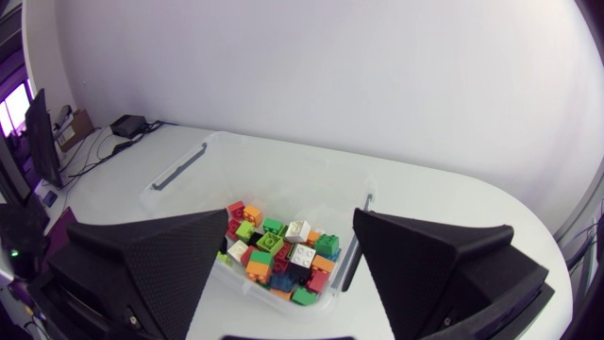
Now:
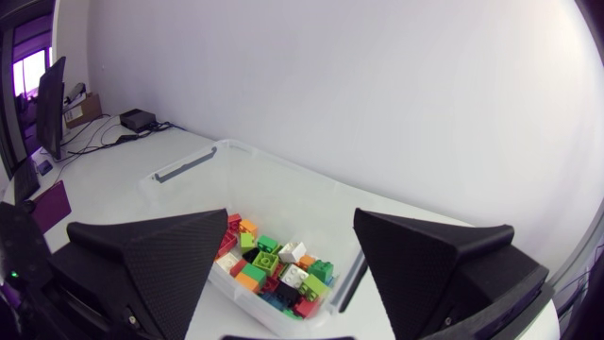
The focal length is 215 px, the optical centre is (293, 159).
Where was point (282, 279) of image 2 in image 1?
[291, 259]
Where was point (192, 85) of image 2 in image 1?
[175, 80]
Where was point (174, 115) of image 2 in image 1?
[163, 113]
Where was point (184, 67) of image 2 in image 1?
[163, 65]
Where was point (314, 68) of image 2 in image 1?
[292, 41]
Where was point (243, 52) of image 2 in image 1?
[218, 38]
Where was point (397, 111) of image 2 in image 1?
[383, 73]
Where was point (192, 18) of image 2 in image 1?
[160, 15]
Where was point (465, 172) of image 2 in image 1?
[461, 126]
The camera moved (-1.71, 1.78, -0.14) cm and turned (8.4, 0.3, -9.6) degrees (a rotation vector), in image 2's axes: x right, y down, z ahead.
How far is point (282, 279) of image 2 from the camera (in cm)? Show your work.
Match in image 1: (291, 259)
Lens distortion: too large to triangulate
Depth by eye ≈ 28.2 cm
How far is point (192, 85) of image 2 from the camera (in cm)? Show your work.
Match in image 1: (175, 80)
Lens distortion: too large to triangulate
Depth by eye ≈ 69.4 cm
